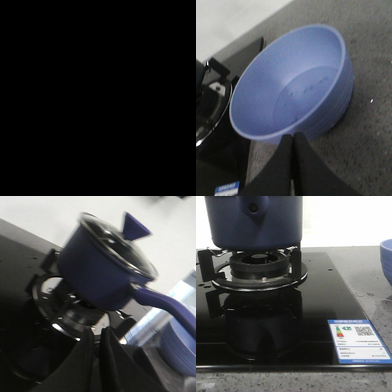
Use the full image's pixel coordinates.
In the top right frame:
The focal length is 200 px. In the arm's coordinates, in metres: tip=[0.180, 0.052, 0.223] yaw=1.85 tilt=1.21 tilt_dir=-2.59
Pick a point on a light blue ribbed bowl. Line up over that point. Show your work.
Light blue ribbed bowl: at (292, 85)
Spot straight below the gripper: (359, 190)
Offset right in the picture ≈ -0.049 m
Offset up in the picture ≈ 0.138 m
Picture right, in the arm's axes = (cos(yaw), sin(yaw)) = (cos(1.85), sin(1.85)) = (-0.276, 0.961)
Picture up, in the arm's axes = (-sin(yaw), cos(yaw)) = (-0.961, -0.276)
Move = offset right · picture right + offset up · picture up = -0.049 · (-0.276, 0.961) + 0.138 · (-0.961, -0.276) = (-0.119, -0.085) m
Target = tip + move = (0.180, 0.052) + (-0.119, -0.085) = (0.061, -0.033) m
Distance to move = √((-0.119)² + (-0.085)²) = 0.146 m
Lined up already (within 0.02 m)? 0.146 ≥ 0.02, so no
